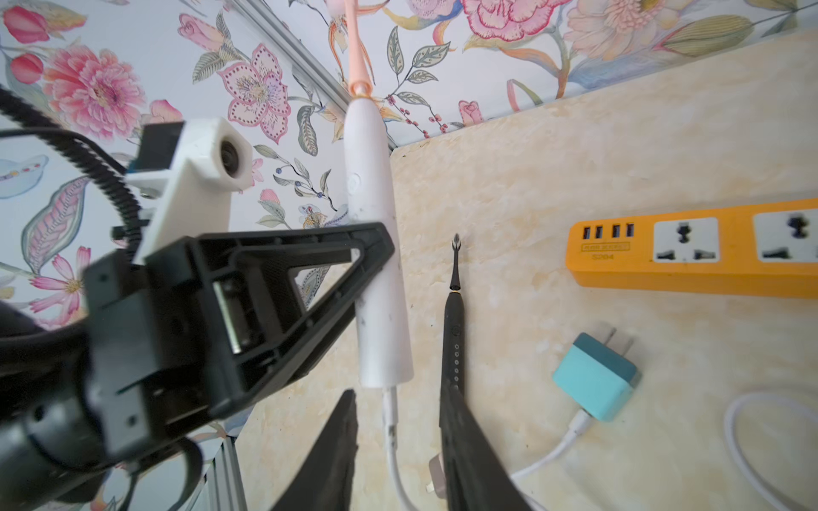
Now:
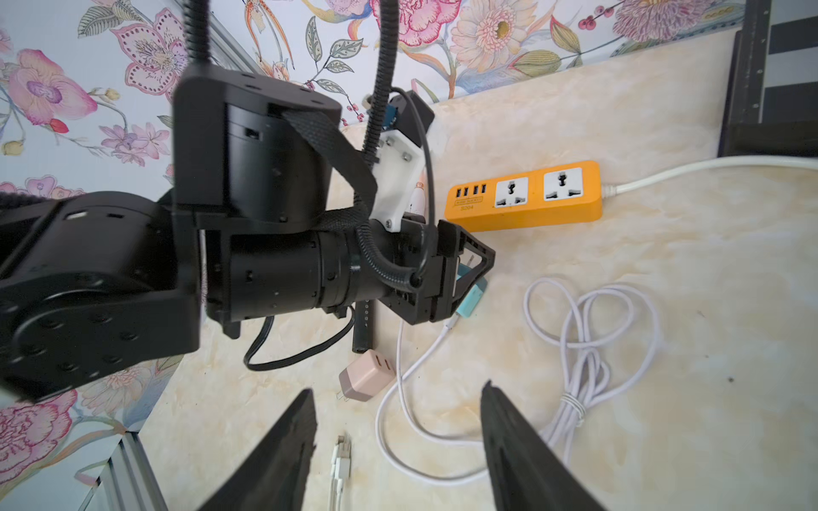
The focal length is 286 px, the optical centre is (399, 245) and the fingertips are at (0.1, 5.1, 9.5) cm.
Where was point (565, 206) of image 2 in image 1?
[808, 275]
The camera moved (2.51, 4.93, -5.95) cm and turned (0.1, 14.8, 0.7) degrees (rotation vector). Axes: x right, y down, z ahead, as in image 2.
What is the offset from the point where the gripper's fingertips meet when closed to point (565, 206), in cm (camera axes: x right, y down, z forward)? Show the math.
Same point in image 1: (808, 275)
Lens distortion: small
Corrected for the turn = (808, 275) rotated by (-0.1, -14.8, -0.7) degrees = (641, 265)
Shift in x = 641 - 565 = 76 px
Pixels from centre = 641 - 399 = 242 px
Depth = (focal length * move right - pixels from centre * move ahead) / shift = (286 * 2.51 - 242 * (-5.95)) / 76 = (717.86 - (-1439.9)) / 76 = 2157.76 / 76 = 28.4 cm
Right of the camera: about 16.5 cm
Down from the camera: about -3.6 cm
From the fingertips = (right, down, depth) - fingertips = (16.5, -3.6, 28.4) - (0.1, 5.1, 9.5) = (16.4, -8.7, 18.9) cm
Between the fingers? no
